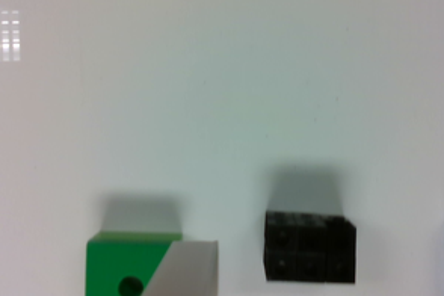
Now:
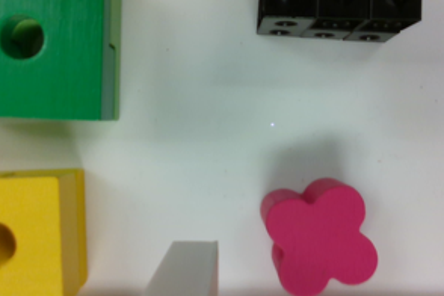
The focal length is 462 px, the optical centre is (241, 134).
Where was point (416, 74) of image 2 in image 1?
[360, 288]
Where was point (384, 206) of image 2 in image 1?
out of view
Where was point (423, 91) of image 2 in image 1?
out of view
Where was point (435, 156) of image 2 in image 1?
out of view
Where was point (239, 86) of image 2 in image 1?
[252, 294]
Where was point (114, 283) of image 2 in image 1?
out of view
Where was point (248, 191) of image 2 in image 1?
out of view
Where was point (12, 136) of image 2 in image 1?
out of view
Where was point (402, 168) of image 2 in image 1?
out of view
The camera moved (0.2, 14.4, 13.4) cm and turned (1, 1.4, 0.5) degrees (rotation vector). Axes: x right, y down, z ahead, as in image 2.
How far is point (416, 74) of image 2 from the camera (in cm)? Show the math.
In image 1: (360, 288)
Lens distortion: small
Corrected for the turn = (360, 288) rotated by (-1, -1.4, -0.5) degrees = (350, 295)
Shift in y = 295 - 74 = 221 px
Pixels from centre = 295 - 134 = 161 px
Depth = (focal length * move down - pixels from centre * move ahead) / shift = (462 * 14.4 - 161 * 13.4) / 221 = (6652.8 - 2157.4) / 221 = 4495.4 / 221 = 20.3 cm
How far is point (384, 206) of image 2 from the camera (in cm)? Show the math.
In image 1: out of view, so can't triangulate
Depth by eye ~ 20.9 cm
